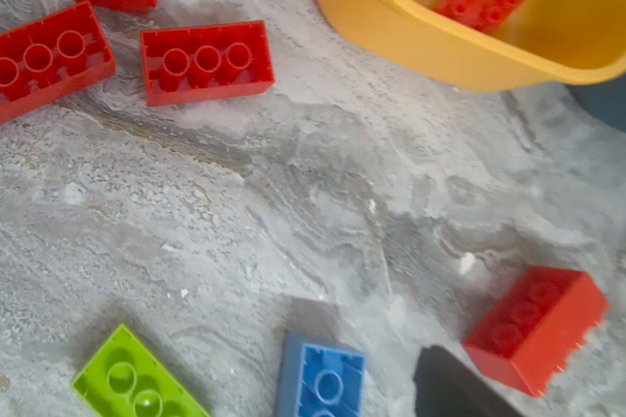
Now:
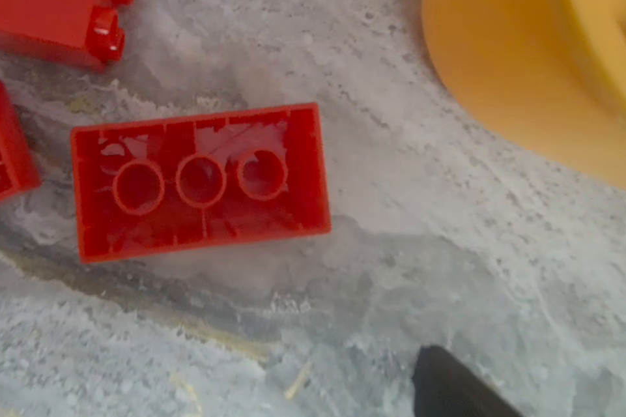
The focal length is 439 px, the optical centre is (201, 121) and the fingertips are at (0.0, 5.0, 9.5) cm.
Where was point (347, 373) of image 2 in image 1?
[289, 179]
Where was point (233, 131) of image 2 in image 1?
[222, 34]
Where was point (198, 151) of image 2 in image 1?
[205, 44]
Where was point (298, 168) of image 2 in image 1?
[256, 52]
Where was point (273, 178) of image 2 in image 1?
[244, 58]
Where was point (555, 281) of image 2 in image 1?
[396, 128]
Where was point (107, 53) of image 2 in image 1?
out of view
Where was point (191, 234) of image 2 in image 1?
[203, 86]
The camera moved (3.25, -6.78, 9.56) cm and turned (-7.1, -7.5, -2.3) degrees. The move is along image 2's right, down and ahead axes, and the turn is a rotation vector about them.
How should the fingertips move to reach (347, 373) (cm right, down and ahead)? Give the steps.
Same point in image 1: (289, 179)
Lens distortion: small
Corrected for the turn = (289, 179) rotated by (7.1, 7.5, 2.3) degrees = (348, 130)
Shift in y = 130 - 373 = -243 px
Pixels from centre = 130 - 121 = 9 px
Depth = (focal length * move down - pixels from centre * move ahead) / shift = (439 * (-6.78) - 9 * 9.56) / (-243) = (-2976.42 - 86.04) / (-243) = -3062.46 / (-243) = 12.6 cm
Right of the camera ~ 4.2 cm
Down from the camera ~ 6.8 cm
From the fingertips = (right, down, depth) - fingertips = (4.2, 6.8, 12.6) - (0.0, 5.0, 9.5) = (4.2, 1.8, 3.1) cm
Would the fingertips close on that exact spot? no
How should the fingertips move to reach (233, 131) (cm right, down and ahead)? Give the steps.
Same point in image 1: (222, 34)
Lens distortion: small, but non-square pixels can throw off triangulation
Estimated depth ~ 12.1 cm
Right of the camera = (x - centre x) * depth / focal length = (233 - 201) * 12.1 / 439 = 0.9 cm
Down from the camera = (y - centre y) * depth / focal length = (131 - 121) * 12.1 / 439 = 0.3 cm
From the fingertips = (right, down, depth) - fingertips = (0.9, 0.3, 12.1) - (0.0, 5.0, 9.5) = (0.9, -4.7, 2.6) cm
Would the fingertips close on that exact spot? no
